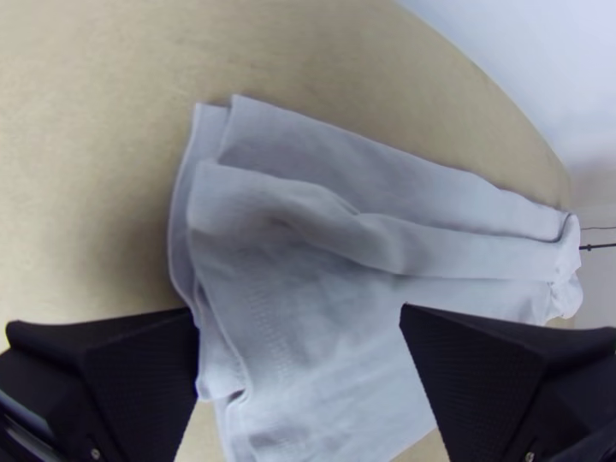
Camera-wise, pixel (530, 112) or pixel (107, 145), which is closer? Reply in plain English. Pretty sure it's pixel (107, 145).
Pixel (230, 272) nearer to the lens than pixel (393, 168)? Write 1 for yes and 0 for no. 1
quick q: pixel (283, 32) farther from cam than pixel (159, 49)? Write 1 for yes and 0 for no. 1
From the camera, how far is pixel (198, 139)? Use centimeters. Reply in plain English. 11.0 centimeters.
How much distance lies between pixel (393, 168) and pixel (530, 112), point to point? Use centimeters. Reply in plain English. Approximately 49.5 centimeters.
